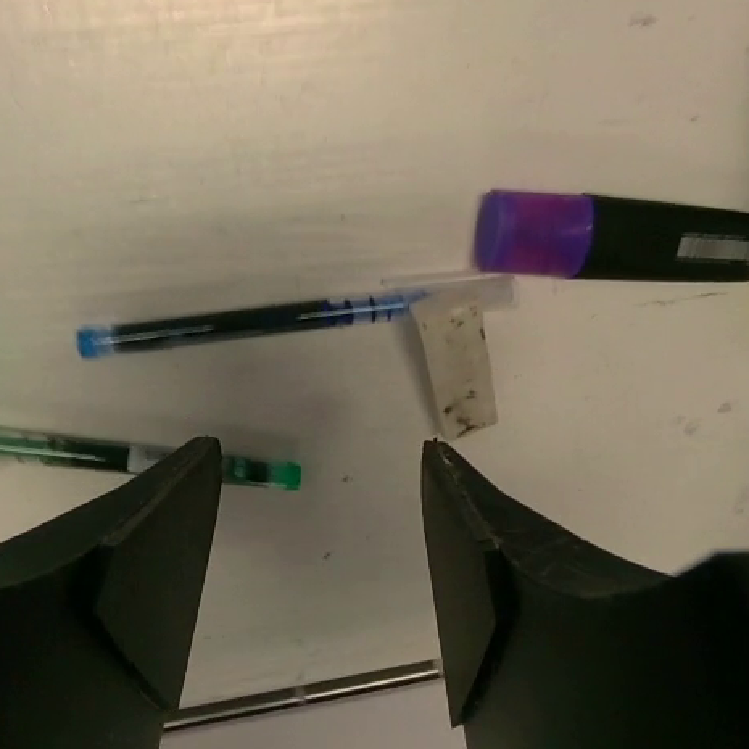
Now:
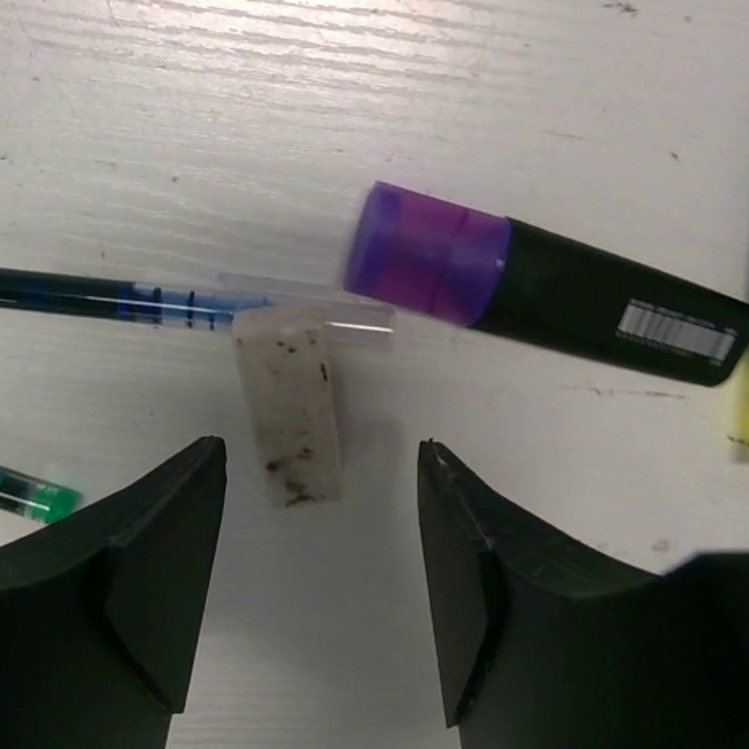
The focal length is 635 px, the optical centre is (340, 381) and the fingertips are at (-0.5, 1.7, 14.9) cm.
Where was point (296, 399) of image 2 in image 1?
[463, 357]
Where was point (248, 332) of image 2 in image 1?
[429, 318]
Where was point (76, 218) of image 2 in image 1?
[275, 262]
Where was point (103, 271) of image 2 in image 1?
[300, 295]
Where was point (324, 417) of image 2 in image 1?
[483, 365]
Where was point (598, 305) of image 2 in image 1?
[661, 242]
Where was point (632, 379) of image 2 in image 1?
[688, 288]
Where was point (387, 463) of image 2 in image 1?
[521, 389]
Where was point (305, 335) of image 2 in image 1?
[469, 311]
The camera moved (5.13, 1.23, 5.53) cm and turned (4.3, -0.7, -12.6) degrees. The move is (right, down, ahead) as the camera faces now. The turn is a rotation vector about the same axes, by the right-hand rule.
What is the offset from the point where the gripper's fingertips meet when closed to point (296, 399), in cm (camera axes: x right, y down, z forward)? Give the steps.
Match in image 1: (463, 357)
Lens distortion: small
Corrected for the turn = (463, 357) rotated by (-4.3, 0.7, 12.6) degrees = (468, 433)
Parallax in x = 468 − 296 = 172 px
Pixels from centre = 468 − 340 = 128 px
Depth = (focal length × move right − pixels from centre × move ahead) / parallax = (635 × 5.13 − 128 × 5.53) / 172 = (3257.55 − 707.84) / 172 = 2549.71 / 172 = 14.8 cm
Right of the camera = (x − centre x) × depth / focal length = (296 − 340) × 14.8 / 635 = -1.0 cm
Down from the camera = (y − centre y) × depth / focal length = (399 − 381) × 14.8 / 635 = 0.4 cm
Offset = (right, down, depth) − fingertips = (-1.0, 0.4, 14.8) − (-0.5, 1.7, 14.9) = (-0.5, -1.3, -0.1) cm
If I closed now, would that point be between the fingertips? maybe
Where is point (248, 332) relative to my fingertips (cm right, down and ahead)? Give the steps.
Match in image 1: (429, 318)
Lens distortion: small
Corrected for the turn = (429, 318) rotated by (-4.3, 0.7, 12.6) degrees = (443, 387)
Parallax in x = 443 − 248 = 195 px
Pixels from centre = 443 − 340 = 103 px
Depth = (focal length × move right − pixels from centre × move ahead) / parallax = (635 × 5.13 − 103 × 5.53) / 195 = (3257.55 − 569.59) / 195 = 2687.96 / 195 = 13.8 cm
Right of the camera = (x − centre x) × depth / focal length = (248 − 340) × 13.8 / 635 = -2.0 cm
Down from the camera = (y − centre y) × depth / focal length = (332 − 381) × 13.8 / 635 = -1.1 cm
Offset = (right, down, depth) − fingertips = (-2.0, -1.1, 13.8) − (-0.5, 1.7, 14.9) = (-1.5, -2.8, -1.1) cm
If I closed now, would that point be between the fingertips? no
